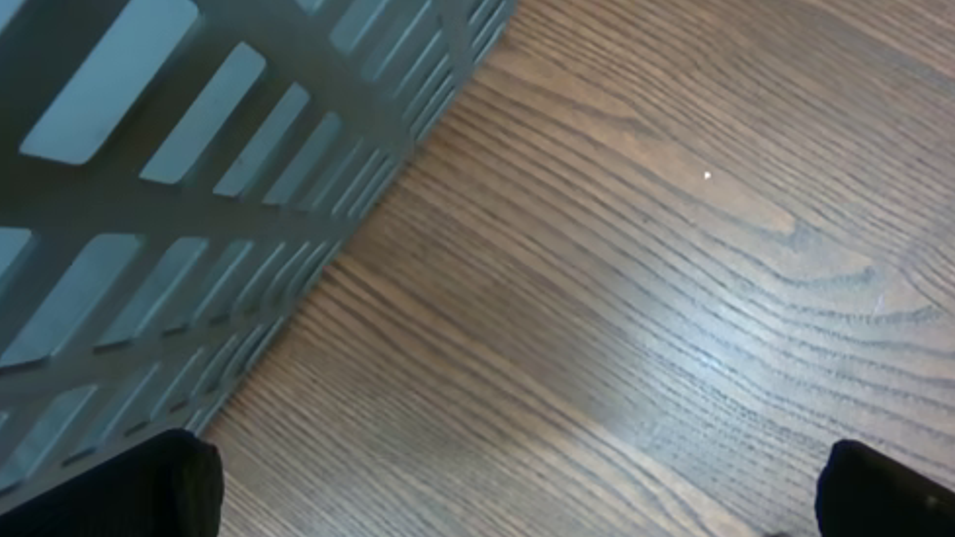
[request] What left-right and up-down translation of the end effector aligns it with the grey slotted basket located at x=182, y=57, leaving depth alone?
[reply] Left by 5.0 centimeters / up by 5.5 centimeters.
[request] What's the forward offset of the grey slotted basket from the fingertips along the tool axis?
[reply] Approximately 2.8 centimeters.
